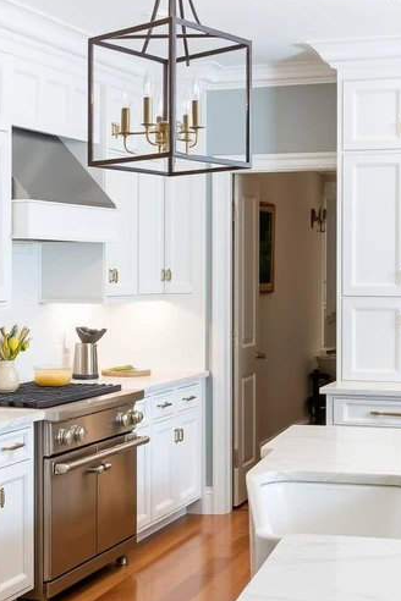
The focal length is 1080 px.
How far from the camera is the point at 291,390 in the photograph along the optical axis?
9.08 meters

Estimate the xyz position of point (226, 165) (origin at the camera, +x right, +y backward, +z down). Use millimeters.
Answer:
(60, -2508, -311)

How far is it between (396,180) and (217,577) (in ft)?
7.40

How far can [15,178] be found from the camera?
4981 mm

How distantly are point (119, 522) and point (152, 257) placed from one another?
1718mm

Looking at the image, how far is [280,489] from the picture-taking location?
10.3ft

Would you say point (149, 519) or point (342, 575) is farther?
point (149, 519)

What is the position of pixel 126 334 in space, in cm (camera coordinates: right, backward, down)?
(-46, -666, 21)

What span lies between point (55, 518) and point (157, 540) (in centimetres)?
142

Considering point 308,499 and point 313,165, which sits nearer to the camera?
point 308,499

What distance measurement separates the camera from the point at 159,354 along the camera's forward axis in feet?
21.7

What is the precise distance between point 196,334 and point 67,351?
0.85 meters

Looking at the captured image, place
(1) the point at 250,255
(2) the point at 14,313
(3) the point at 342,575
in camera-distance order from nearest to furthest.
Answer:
1. (3) the point at 342,575
2. (2) the point at 14,313
3. (1) the point at 250,255

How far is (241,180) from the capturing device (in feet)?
22.6

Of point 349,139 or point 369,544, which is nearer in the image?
point 369,544

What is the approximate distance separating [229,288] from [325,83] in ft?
4.35

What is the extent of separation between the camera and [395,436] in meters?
3.89

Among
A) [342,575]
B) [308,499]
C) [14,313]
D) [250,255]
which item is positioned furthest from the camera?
[250,255]

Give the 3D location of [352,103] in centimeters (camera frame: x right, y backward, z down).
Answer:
(81, -580, -105)

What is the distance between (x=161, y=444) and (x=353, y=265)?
1.43 metres

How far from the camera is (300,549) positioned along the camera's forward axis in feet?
7.52

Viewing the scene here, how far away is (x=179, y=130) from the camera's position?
234cm

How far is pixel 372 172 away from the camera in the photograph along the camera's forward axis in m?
5.78
